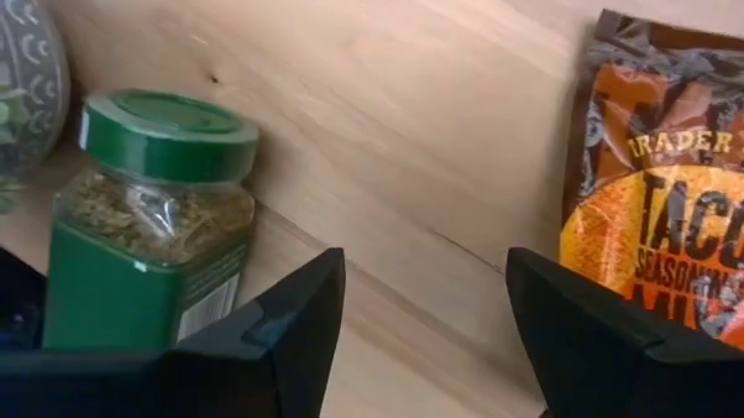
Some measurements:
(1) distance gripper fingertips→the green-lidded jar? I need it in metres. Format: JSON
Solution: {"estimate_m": 0.079}
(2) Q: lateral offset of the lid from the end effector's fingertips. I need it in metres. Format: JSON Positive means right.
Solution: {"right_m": -0.071}
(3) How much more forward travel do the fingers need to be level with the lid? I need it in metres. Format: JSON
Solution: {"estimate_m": 0.008}
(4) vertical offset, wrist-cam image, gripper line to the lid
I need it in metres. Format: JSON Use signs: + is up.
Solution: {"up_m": 0.034}
